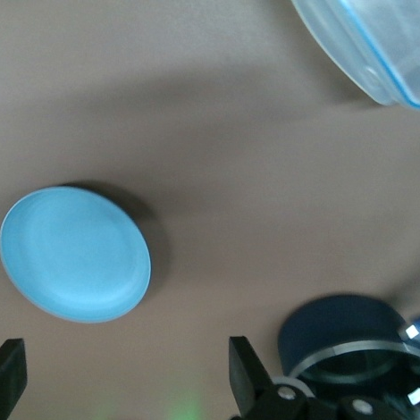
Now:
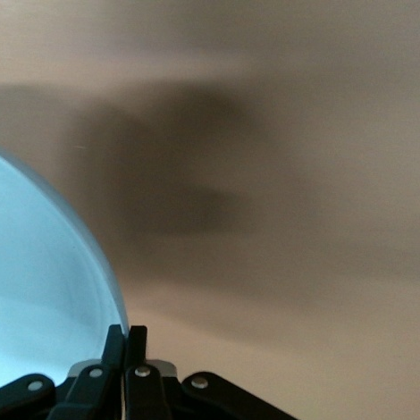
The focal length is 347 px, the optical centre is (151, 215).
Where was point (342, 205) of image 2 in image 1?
[83, 179]
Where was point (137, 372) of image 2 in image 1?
on the gripper
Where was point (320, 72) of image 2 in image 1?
[50, 125]
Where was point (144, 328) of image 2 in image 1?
on the gripper
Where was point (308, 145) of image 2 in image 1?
[59, 155]
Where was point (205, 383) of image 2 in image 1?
on the gripper
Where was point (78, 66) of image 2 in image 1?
out of view
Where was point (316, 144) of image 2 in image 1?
[62, 154]
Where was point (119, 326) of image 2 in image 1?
on the gripper
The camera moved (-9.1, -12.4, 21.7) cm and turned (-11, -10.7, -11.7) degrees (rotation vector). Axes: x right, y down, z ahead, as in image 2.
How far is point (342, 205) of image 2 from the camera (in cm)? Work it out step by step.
Match in image 1: (83, 179)
Lens distortion: small
With the camera's turn undone = (83, 179) rotated by (11, 10.7, 11.7) degrees = (163, 104)
Disparity in x = 163 − 342 = -179 px
Pixels from centre = 163 − 151 = 12 px
Depth = (focal length × move right − pixels from centre × move ahead) ÷ disparity = (347 × (-9.1) − 12 × 21.7) ÷ (-179) = (-3157.7 − 260.4) ÷ (-179) = -3418.1 ÷ (-179) = 19.1 cm
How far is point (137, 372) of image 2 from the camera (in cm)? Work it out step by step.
Match in image 1: it moves with the camera, so can't triangulate
Depth by eye ≈ 11.5 cm
